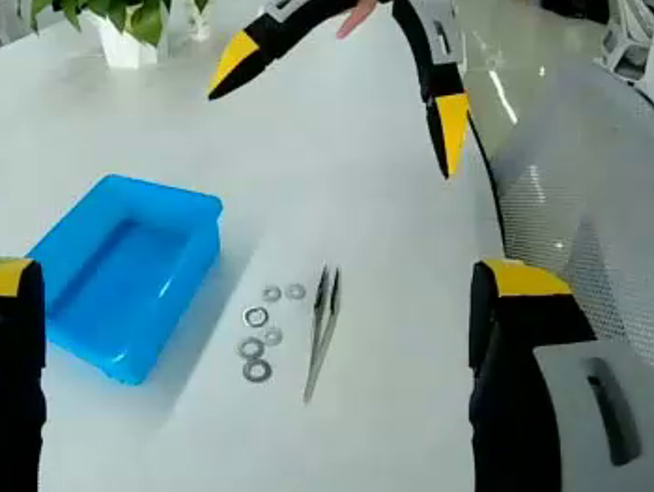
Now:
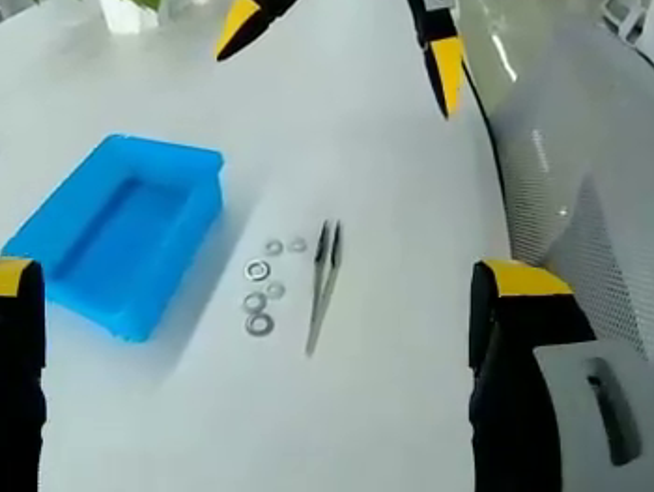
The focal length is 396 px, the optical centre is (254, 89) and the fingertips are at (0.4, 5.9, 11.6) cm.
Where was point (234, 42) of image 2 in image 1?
[229, 80]
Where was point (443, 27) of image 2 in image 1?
[450, 82]
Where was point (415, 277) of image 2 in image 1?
[413, 324]
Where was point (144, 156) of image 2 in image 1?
[142, 197]
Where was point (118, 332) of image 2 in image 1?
[113, 374]
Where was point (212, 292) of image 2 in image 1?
[209, 338]
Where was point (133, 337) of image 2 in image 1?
[129, 380]
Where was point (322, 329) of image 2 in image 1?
[320, 376]
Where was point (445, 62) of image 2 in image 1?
[450, 118]
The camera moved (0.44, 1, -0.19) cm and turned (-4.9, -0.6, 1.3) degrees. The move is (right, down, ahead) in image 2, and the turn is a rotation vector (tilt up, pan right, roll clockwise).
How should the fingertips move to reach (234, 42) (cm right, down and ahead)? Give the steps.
In image 1: (229, 80)
Lens distortion: too large to triangulate
Depth by eye ≈ 27.4 cm
Right of the camera = (x − centre x) × depth ÷ focal length = (234 − 254) × 27.4 ÷ 396 = -1.4 cm
Down from the camera = (y − centre y) × depth ÷ focal length = (42 − 89) × 27.4 ÷ 396 = -3.3 cm
From the fingertips = (right, down, depth) − fingertips = (-1.4, -3.3, 27.4) − (0.4, 5.9, 11.6) = (-1.8, -9.2, 15.8) cm
Would closing now pinch that exact spot? no
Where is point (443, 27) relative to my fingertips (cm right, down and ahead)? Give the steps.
In image 1: (450, 82)
Lens distortion: too large to triangulate
Depth by eye ≈ 22.7 cm
Right of the camera ≈ 12.0 cm
Down from the camera ≈ -3.9 cm
From the fingertips = (right, down, depth) − fingertips = (12.0, -3.9, 22.7) − (0.4, 5.9, 11.6) = (11.6, -9.8, 11.1) cm
Would closing now pinch that exact spot? no
